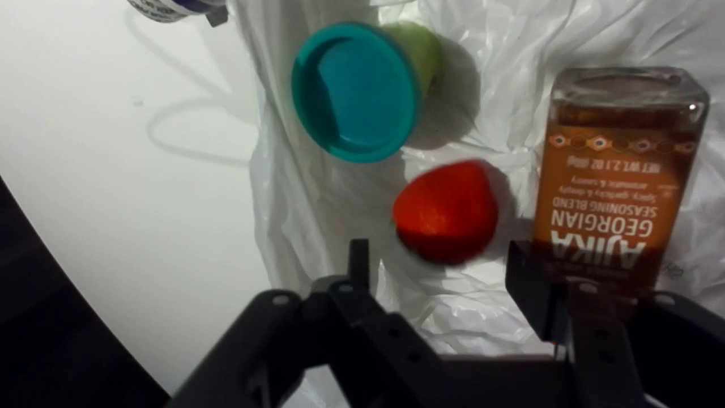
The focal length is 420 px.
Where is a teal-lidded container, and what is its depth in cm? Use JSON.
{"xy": [357, 94], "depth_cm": 15.5}
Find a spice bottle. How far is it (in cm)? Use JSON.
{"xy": [609, 186], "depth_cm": 13.2}
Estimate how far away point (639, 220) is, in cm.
13.3
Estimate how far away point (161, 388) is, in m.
0.603
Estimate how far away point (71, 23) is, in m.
0.296
